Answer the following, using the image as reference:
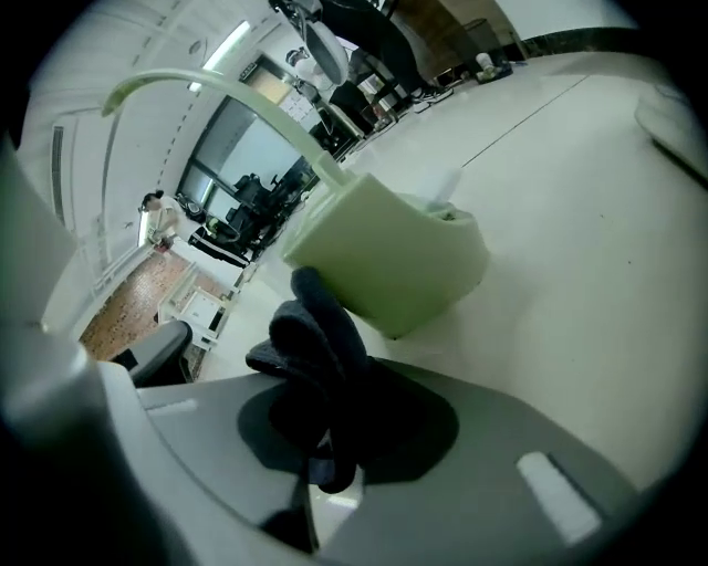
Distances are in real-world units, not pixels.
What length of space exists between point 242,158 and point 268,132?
0.747 metres

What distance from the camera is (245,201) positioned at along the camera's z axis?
7.801ft

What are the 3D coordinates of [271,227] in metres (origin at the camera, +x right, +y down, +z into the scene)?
(-1.766, -1.056, 3.269)

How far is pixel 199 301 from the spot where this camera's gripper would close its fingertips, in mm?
4288

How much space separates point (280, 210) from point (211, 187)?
5.958 ft

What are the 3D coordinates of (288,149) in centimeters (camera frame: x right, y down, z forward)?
(-126.9, -242.9, 261.7)

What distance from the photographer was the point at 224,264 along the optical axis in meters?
3.544

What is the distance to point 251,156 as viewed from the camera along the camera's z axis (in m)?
2.576

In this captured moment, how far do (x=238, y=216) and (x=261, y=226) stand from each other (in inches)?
21.84

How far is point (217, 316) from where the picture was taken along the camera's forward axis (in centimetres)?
299.9

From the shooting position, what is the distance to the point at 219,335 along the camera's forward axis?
1462 mm

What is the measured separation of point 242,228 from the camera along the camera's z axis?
2656mm

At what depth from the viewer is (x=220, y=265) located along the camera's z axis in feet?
11.583

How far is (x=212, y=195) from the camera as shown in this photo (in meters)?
2.833

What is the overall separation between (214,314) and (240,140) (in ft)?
11.845

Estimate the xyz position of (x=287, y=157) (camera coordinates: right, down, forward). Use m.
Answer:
(-1.310, -2.318, 2.712)

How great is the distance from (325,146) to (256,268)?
261.8cm

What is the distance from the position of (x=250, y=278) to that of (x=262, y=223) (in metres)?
2.067

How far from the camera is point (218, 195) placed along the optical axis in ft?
9.400
